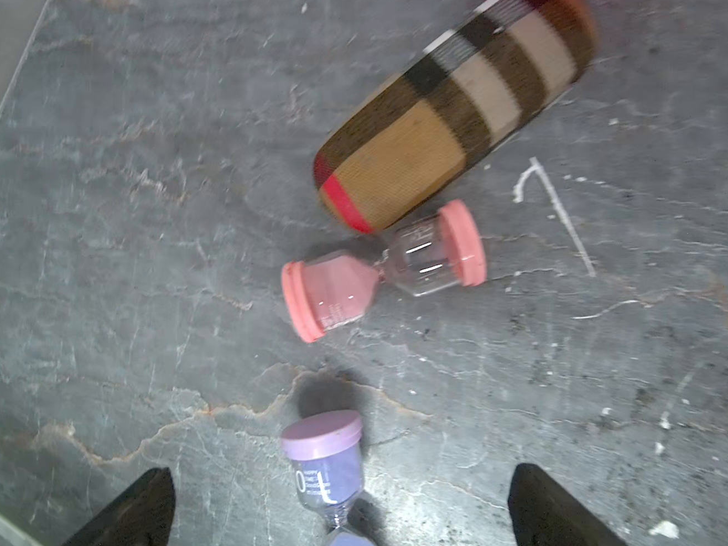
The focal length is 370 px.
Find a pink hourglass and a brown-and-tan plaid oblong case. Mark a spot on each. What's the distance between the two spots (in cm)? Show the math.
Pink hourglass: at (432, 255), depth ≈ 18.7 cm
Brown-and-tan plaid oblong case: at (494, 69), depth ≈ 18.2 cm
Offset across the image ≈ 9.0 cm
Depth offset = 18.7 - 18.2 = 0.5 cm
Distance = √(offset across the image² + depth offset²) = √(9.0² + 0.5²) = 9.0 cm
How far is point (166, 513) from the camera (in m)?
0.09
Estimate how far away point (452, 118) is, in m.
0.18
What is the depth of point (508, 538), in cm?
20.3
